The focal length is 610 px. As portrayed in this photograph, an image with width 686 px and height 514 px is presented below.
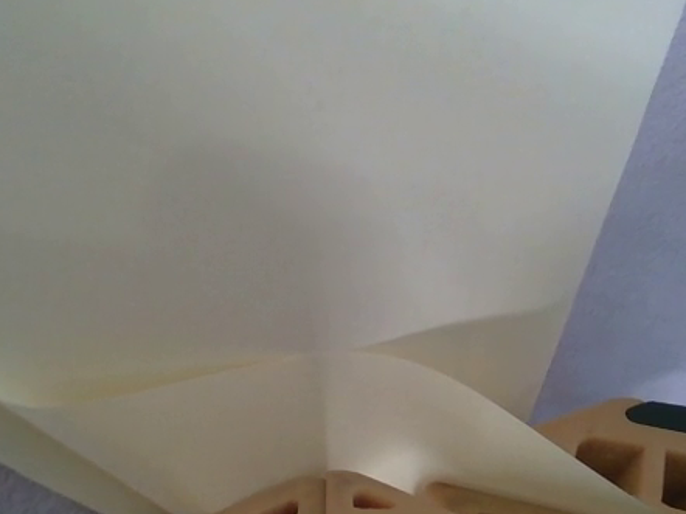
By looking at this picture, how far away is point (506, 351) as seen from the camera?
0.111 metres

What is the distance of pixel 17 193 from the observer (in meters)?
0.053

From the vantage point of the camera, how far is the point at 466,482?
0.103 metres

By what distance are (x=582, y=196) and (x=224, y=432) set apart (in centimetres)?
7.2

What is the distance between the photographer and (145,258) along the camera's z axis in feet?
0.207

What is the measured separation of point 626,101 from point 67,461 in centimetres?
10.0

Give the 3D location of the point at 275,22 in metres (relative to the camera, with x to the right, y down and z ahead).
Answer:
(-0.007, -0.024, 0.062)

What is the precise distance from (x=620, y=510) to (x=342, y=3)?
0.080 m

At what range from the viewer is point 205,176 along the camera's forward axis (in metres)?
0.064

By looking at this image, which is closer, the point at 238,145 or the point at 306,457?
the point at 238,145

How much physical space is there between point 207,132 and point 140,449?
38mm

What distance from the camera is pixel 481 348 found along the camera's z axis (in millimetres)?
106

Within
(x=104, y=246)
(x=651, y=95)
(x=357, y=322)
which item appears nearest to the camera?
(x=104, y=246)

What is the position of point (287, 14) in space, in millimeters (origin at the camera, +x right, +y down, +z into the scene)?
(-6, -25, 62)

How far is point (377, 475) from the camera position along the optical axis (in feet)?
0.326

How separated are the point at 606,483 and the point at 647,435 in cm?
1.9

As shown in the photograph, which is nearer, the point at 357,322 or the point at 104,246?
the point at 104,246

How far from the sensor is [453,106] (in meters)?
0.081

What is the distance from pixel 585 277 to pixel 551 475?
4.1 cm

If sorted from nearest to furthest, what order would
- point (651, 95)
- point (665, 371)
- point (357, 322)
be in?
1. point (357, 322)
2. point (651, 95)
3. point (665, 371)

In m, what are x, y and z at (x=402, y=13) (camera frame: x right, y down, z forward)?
(0.007, -0.028, 0.070)

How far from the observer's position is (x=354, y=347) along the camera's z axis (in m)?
0.087
